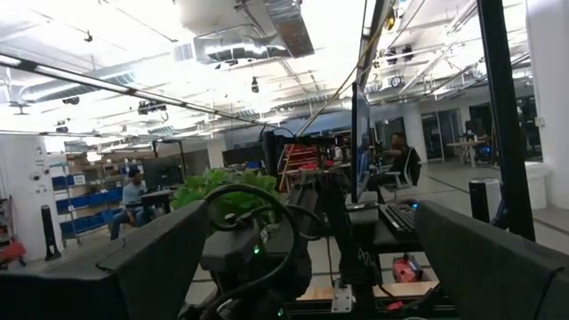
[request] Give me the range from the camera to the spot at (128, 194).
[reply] Roughly 4.35 m.
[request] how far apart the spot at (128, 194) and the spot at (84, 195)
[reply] Roughly 1.15 m.
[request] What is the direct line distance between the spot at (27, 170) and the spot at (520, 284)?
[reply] Roughly 5.84 m.
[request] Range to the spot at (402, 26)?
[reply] Roughly 4.26 m.
